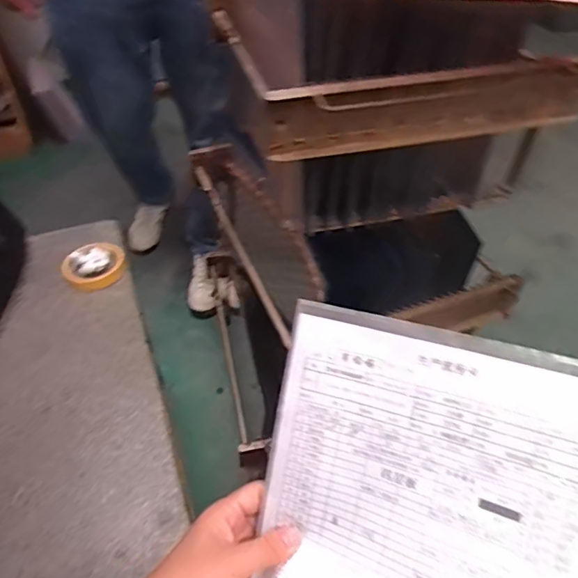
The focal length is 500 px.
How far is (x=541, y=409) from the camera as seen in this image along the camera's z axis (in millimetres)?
308

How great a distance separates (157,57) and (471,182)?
0.69 meters

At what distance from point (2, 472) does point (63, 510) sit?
88mm

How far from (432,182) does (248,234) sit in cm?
89.1

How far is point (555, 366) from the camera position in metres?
0.30

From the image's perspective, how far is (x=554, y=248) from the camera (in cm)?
157.7

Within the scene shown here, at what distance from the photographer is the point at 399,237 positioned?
0.72 meters

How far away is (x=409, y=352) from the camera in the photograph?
33.7cm

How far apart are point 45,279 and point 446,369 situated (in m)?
0.64

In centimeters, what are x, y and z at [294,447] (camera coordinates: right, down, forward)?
(0.4, 11.4, 36.2)

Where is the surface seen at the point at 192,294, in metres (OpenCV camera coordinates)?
(-0.255, 0.016, 1.335)

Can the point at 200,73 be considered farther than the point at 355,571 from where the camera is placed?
Yes

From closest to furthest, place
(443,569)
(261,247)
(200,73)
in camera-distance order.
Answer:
(443,569), (200,73), (261,247)

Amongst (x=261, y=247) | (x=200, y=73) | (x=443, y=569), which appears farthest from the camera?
(x=261, y=247)

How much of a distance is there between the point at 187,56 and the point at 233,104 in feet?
0.42

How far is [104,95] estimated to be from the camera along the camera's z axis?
1088mm

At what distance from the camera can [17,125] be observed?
5.202 ft

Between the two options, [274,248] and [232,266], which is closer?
[232,266]

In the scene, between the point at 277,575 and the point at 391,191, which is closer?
the point at 277,575

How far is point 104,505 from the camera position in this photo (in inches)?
21.85

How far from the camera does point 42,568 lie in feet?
1.67

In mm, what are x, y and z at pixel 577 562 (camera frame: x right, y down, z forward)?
(166, 157, 290)

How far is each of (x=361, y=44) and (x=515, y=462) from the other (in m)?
0.43
